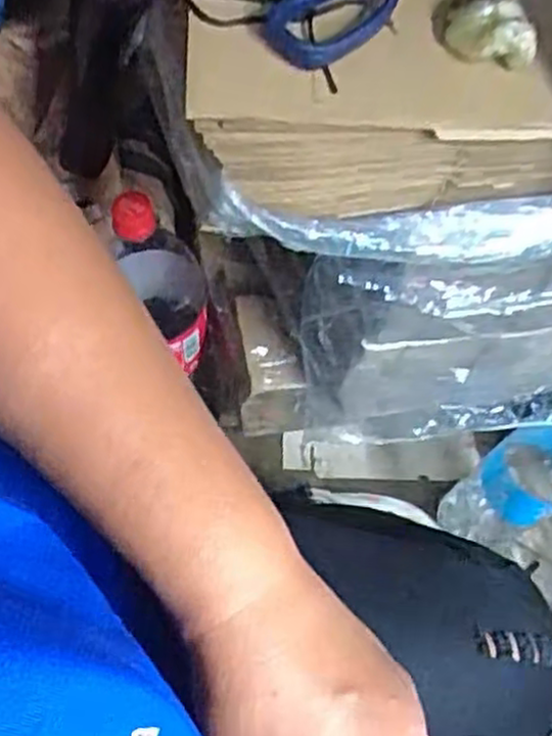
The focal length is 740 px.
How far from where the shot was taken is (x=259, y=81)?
398mm

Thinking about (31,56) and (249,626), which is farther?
(31,56)

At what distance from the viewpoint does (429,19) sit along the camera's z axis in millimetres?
423

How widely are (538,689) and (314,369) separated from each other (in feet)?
1.04

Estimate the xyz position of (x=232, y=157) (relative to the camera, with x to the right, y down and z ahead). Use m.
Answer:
(-0.024, -0.097, 0.399)

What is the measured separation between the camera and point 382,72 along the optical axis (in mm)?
404

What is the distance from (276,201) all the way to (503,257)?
4.78 inches

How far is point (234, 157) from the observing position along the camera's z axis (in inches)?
15.74

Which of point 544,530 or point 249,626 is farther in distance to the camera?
point 544,530

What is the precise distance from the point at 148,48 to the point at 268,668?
350 mm

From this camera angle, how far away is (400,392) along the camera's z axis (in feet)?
1.88

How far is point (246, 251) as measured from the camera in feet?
2.14

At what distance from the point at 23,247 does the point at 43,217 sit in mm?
14

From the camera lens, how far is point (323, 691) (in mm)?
235

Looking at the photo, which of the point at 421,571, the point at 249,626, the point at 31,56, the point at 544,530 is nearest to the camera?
the point at 249,626

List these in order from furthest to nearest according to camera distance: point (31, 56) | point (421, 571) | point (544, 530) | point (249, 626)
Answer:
1. point (544, 530)
2. point (31, 56)
3. point (421, 571)
4. point (249, 626)

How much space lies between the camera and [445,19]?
16.37 inches

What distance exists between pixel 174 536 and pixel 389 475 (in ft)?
1.90

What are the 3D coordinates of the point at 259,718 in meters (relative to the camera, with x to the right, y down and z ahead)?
(-0.005, 0.117, 0.229)

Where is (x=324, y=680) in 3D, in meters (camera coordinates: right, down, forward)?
(0.017, 0.106, 0.237)

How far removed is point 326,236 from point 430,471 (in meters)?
0.46

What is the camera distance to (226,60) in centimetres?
40.2

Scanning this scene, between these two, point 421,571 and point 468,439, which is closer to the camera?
point 421,571
